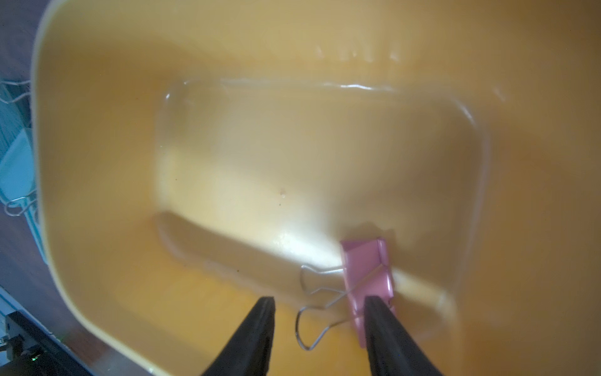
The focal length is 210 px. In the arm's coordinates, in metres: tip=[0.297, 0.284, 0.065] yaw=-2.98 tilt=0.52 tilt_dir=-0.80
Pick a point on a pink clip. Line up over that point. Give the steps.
Pink clip: pixel (364, 255)
Where the gripper would land: (330, 270)
Offset right in the picture ≈ 0.021 m
Offset up in the picture ≈ 0.015 m
Picture right, in the arm's axes = (cos(yaw), sin(yaw)) = (cos(-2.98), sin(-2.98)) = (-0.987, -0.161)
Picture up, in the arm's axes = (-sin(yaw), cos(yaw)) = (0.161, -0.987)
Move = offset right × picture right + offset up × picture up = 0.021 × (-0.987, -0.161) + 0.015 × (0.161, -0.987) = (-0.018, -0.018) m
Target = tip + move = (0.297, 0.284) + (-0.018, -0.018) = (0.279, 0.266) m
Length of the move = √((-0.018)² + (-0.018)²) = 0.025 m
Already lined up (within 0.02 m)? 0.025 ≥ 0.02, so no
